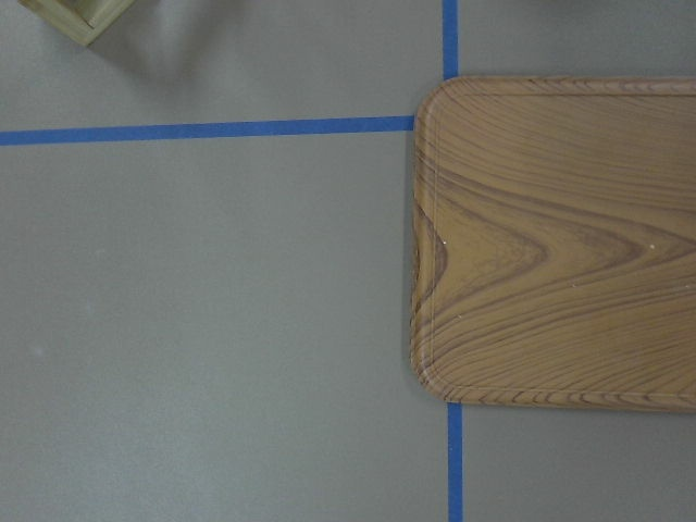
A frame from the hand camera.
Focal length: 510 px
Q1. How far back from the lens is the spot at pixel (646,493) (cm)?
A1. 33.8 centimetres from the camera.

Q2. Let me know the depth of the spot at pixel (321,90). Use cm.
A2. 34.7 centimetres from the camera.

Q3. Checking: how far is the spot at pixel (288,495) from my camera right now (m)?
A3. About 0.361 metres from the camera.

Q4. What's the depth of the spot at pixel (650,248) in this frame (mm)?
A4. Roughly 325 millimetres.

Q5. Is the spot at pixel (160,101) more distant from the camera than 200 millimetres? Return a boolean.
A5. true

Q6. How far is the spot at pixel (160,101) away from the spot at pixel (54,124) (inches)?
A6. Around 3.2 inches.

